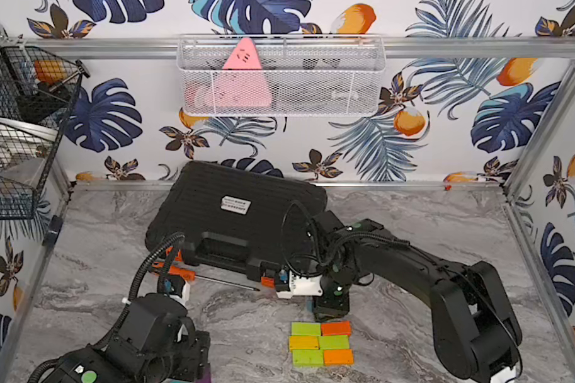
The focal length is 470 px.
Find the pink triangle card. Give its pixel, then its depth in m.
(242, 75), 0.940 m
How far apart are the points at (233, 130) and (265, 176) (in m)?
0.150
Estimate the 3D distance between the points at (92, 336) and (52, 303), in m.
0.134
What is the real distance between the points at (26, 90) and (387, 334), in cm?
92.5
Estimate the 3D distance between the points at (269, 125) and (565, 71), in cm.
65.5
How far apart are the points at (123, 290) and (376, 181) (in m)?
0.721
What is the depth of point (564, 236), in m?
1.062
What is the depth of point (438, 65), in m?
1.003
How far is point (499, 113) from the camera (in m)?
1.100
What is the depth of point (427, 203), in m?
1.210
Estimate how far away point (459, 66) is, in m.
1.012
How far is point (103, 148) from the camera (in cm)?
120.1
